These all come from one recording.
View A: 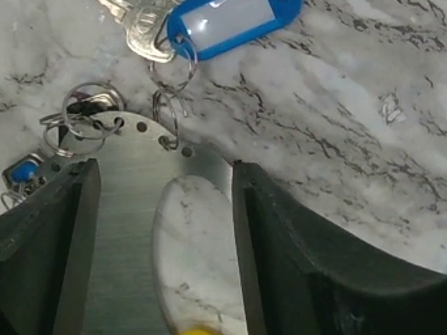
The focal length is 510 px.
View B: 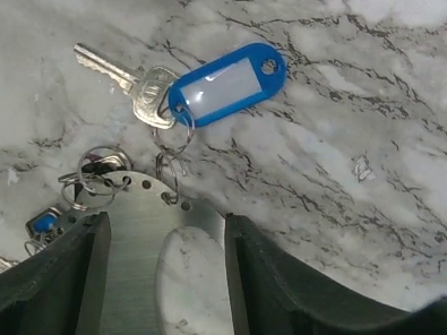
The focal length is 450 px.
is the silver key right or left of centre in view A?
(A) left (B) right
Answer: (A) left
